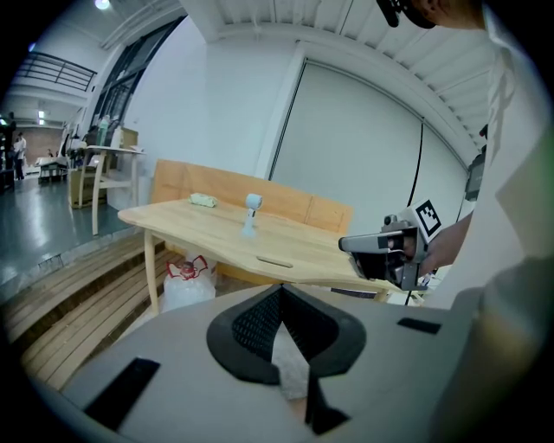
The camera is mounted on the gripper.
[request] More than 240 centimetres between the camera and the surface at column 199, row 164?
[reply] No
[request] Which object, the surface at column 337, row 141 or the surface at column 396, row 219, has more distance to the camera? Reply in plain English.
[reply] From the camera's viewpoint, the farther of the surface at column 337, row 141 and the surface at column 396, row 219 is the surface at column 337, row 141.
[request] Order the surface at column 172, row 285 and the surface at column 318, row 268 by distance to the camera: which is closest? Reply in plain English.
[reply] Between the surface at column 172, row 285 and the surface at column 318, row 268, the one that comes first in depth is the surface at column 318, row 268.
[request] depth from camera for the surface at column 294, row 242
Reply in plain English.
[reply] The range from the camera to the surface at column 294, row 242 is 62.9 centimetres.
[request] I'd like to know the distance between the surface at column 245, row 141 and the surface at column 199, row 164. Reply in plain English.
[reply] Taking depth into account, the surface at column 245, row 141 and the surface at column 199, row 164 are 49.5 centimetres apart.
